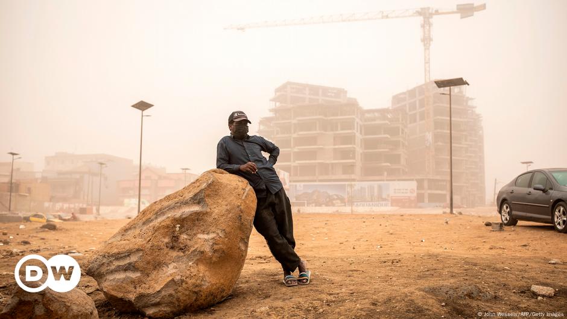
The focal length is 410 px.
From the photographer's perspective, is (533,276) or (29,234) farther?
(29,234)

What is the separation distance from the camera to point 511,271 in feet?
16.8

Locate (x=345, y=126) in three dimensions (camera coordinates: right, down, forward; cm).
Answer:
(1147, -604, 7588)

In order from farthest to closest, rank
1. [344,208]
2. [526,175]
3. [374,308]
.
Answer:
[344,208], [526,175], [374,308]

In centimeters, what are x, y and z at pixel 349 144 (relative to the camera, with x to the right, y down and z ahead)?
(1214, -277, 7519)

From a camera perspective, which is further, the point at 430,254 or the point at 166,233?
the point at 430,254

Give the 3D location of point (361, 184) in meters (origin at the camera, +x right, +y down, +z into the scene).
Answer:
(11.99, 3.83, 63.28)

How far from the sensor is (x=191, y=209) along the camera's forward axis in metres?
4.46

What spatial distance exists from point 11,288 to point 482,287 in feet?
18.4

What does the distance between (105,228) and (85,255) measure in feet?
32.7

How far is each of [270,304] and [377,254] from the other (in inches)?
164

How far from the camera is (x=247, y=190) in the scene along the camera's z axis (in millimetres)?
4586

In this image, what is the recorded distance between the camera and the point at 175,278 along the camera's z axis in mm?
4020

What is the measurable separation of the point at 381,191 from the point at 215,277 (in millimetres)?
60052

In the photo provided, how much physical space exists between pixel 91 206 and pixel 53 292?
192 feet

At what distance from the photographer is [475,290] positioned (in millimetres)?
4203

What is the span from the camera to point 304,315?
147 inches

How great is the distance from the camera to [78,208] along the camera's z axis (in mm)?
59938

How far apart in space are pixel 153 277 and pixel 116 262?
0.43 m

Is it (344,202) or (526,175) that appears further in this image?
(344,202)

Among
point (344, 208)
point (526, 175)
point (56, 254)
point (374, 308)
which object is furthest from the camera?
point (344, 208)

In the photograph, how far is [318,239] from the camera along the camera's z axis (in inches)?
472

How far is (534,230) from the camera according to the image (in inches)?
422
